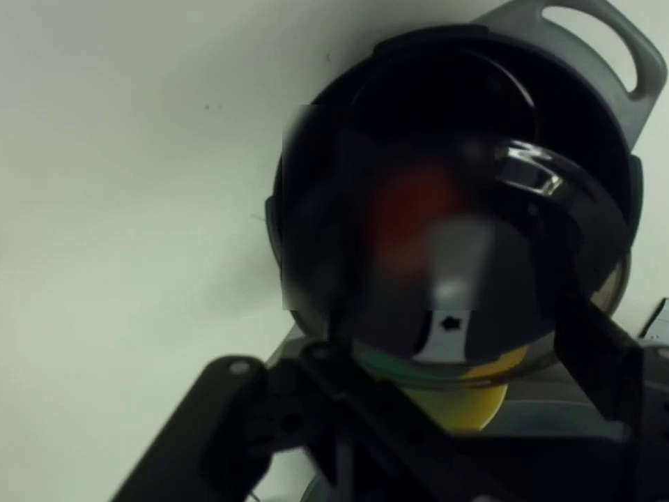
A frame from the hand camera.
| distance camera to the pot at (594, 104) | 0.14 meters |
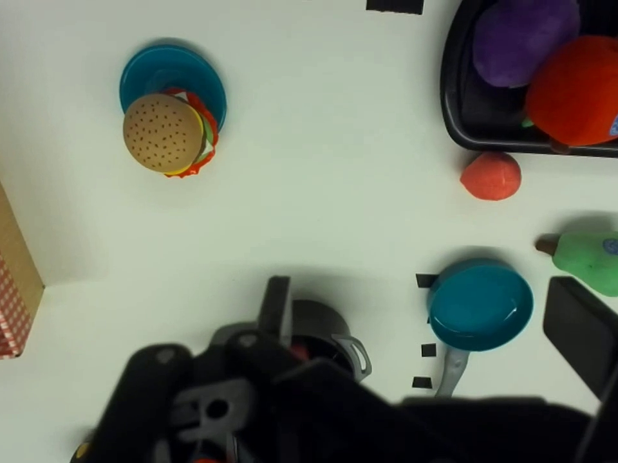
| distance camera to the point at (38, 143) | 0.48 meters |
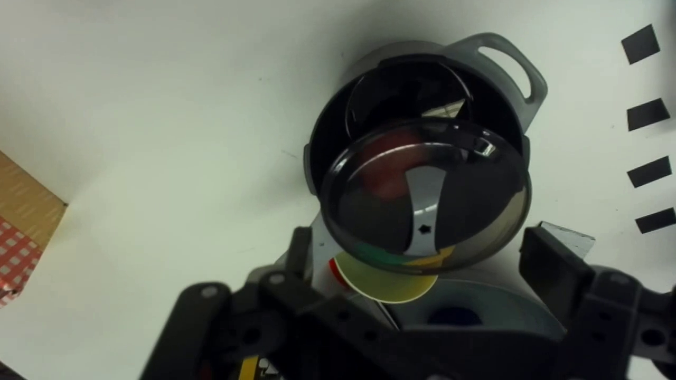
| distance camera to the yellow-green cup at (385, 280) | 0.28 meters |
